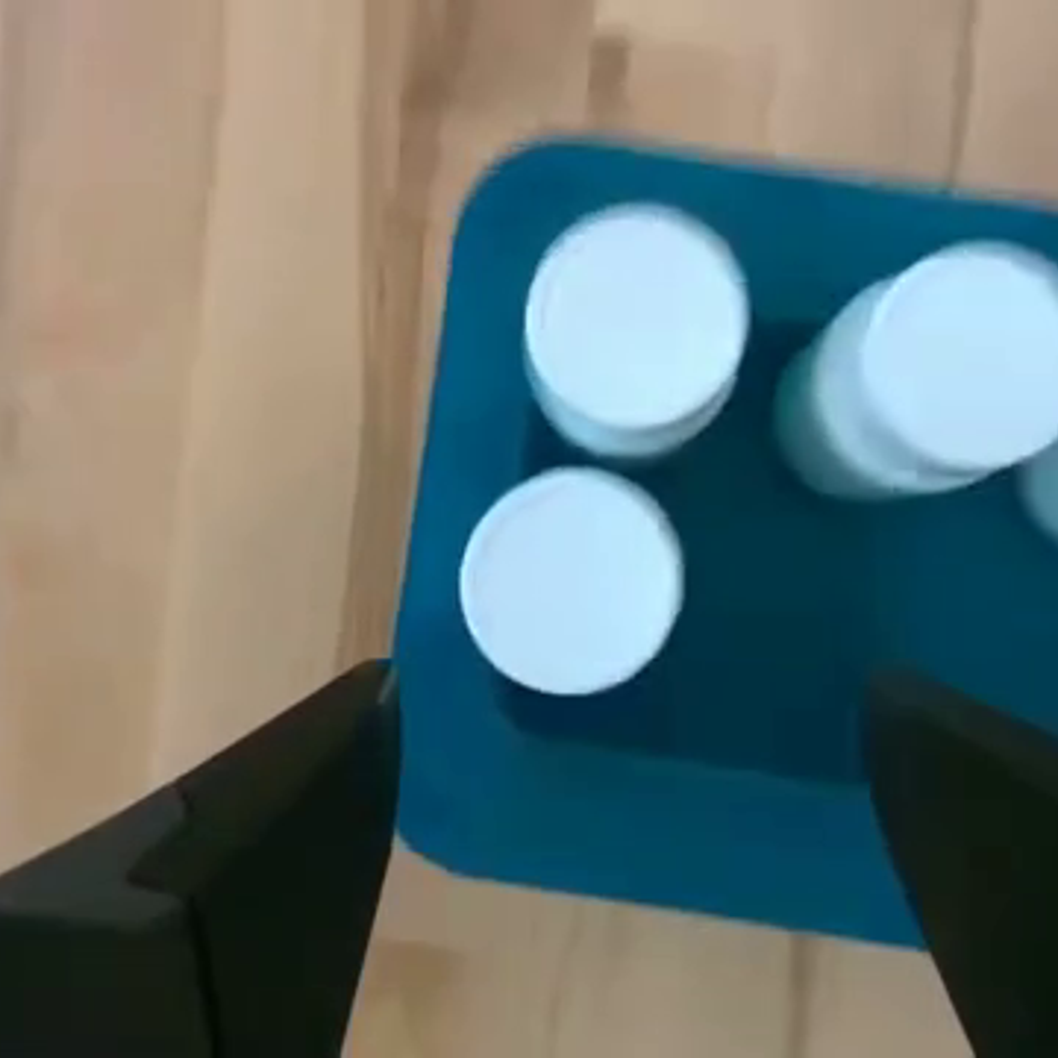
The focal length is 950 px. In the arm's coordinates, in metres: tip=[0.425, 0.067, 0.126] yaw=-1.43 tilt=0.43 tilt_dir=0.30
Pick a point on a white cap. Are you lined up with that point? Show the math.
White cap: pixel (571, 556)
Where the gripper would land: (634, 680)
Error right in the picture ~ -0.009 m
Error up in the picture ~ 0.020 m
Picture right, in the arm's axes = (cos(yaw), sin(yaw)) = (cos(-1.43), sin(-1.43)) = (0.140, -0.990)
Picture up, in the arm's axes = (-sin(yaw), cos(yaw)) = (0.990, 0.140)
Move = error right * picture right + error up * picture up = -0.009 * (0.140, -0.990) + 0.020 * (0.990, 0.140) = (0.019, 0.012) m
Target = tip + move = (0.425, 0.067) + (0.019, 0.012) = (0.444, 0.079) m
Distance to move = sqrt(0.019**2 + 0.012**2) = 0.022 m
Lined up (within 0.02 m)? 0.022 >= 0.02, so no
